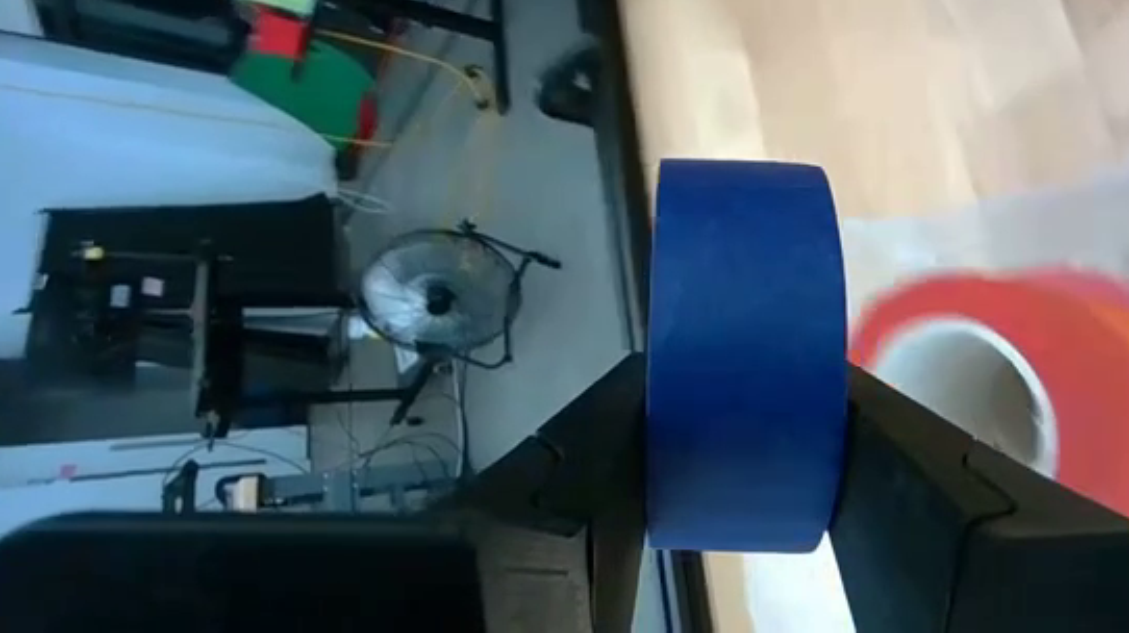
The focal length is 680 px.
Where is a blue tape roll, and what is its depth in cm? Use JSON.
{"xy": [744, 352], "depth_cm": 8.4}
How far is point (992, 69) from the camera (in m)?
0.243
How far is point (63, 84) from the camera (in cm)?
354.9
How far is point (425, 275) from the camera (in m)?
2.271
